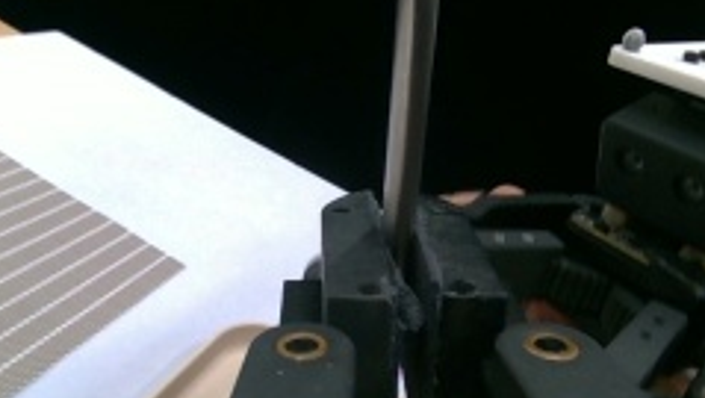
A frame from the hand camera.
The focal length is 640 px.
For this image, determine the depth of pixel (352, 225). Answer in millimetres. 103 mm
Check if pixel (110, 210) is closer to camera than pixel (193, 7). Write 1 for yes and 0 for no. 1
I want to know how far pixel (635, 116) is from the camera. Answer in millimetres. 202 mm
Looking at this photo, would you say pixel (122, 384) is nearer to the camera than pixel (104, 287)? Write 1 for yes and 0 for no. 1
